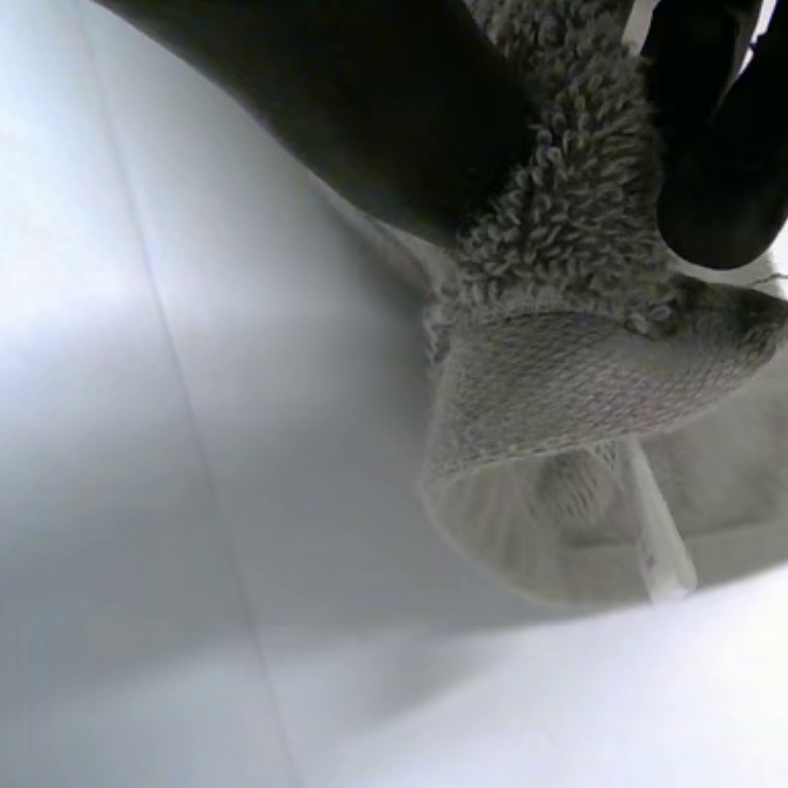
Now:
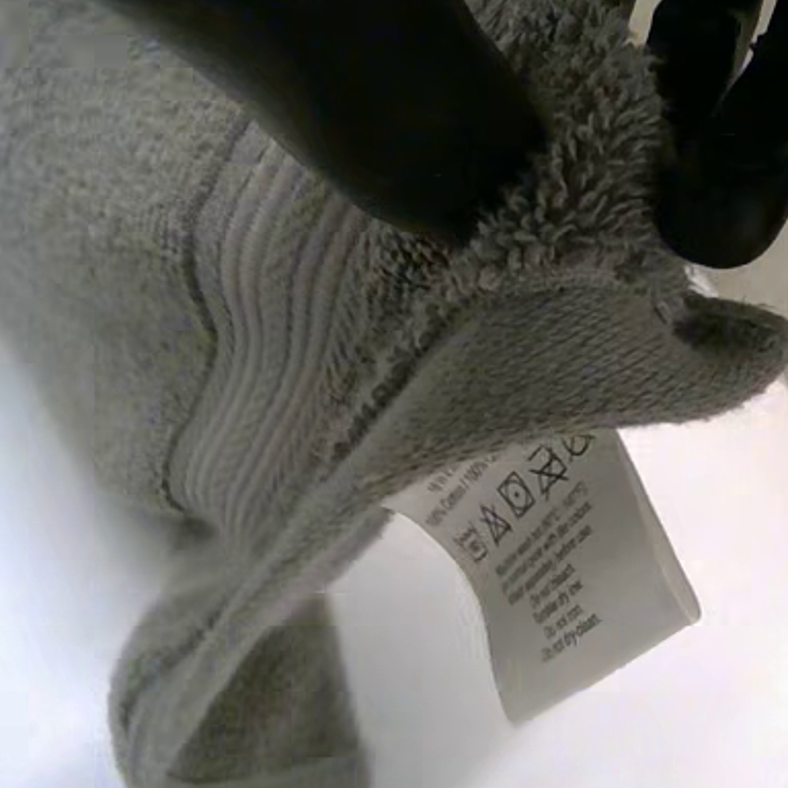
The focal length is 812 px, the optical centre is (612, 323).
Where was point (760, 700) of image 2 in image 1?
out of view
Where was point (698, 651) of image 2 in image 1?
out of view
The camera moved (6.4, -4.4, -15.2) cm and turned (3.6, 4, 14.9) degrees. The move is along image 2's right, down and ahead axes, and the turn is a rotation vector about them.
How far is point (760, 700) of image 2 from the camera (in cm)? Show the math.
Match in image 1: out of view, so can't triangulate
Depth by eye: about 49.3 cm
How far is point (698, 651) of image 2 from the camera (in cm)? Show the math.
Match in image 1: out of view, so can't triangulate
Depth by eye: about 48.7 cm
